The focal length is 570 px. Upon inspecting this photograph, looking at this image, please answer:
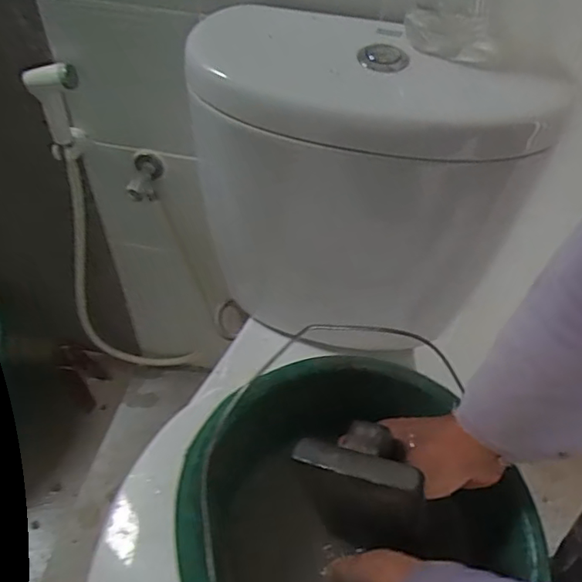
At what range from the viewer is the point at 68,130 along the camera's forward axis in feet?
2.390

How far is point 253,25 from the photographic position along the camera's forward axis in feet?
1.786

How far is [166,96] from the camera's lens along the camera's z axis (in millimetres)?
695

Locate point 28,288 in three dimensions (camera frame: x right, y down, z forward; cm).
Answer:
(-43.8, -0.5, 94.7)

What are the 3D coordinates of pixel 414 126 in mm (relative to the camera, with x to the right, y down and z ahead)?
(107, -143, 493)

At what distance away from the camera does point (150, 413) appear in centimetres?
107.0

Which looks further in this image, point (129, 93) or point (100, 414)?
point (100, 414)

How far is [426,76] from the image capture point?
51.7 cm

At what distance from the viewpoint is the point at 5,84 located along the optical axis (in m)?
0.667

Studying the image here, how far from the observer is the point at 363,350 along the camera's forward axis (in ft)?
2.482

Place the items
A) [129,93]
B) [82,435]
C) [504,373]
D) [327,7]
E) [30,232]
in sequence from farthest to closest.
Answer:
[82,435], [30,232], [129,93], [327,7], [504,373]

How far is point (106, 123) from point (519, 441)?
601mm

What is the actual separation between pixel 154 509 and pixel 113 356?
55.7cm

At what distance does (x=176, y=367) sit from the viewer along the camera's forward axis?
3.645 feet

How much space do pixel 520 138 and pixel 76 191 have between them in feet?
1.935

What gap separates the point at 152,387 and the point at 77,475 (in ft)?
0.651

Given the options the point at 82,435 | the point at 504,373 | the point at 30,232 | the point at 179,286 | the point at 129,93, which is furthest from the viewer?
the point at 82,435

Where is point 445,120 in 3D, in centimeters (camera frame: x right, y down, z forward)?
(13.7, -15.1, 50.0)

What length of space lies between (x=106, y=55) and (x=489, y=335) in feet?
1.923

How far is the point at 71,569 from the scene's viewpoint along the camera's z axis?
89.3 centimetres

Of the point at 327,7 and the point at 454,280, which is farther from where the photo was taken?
the point at 454,280

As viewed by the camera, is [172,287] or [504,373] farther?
[172,287]

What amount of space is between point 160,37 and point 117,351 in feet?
2.079
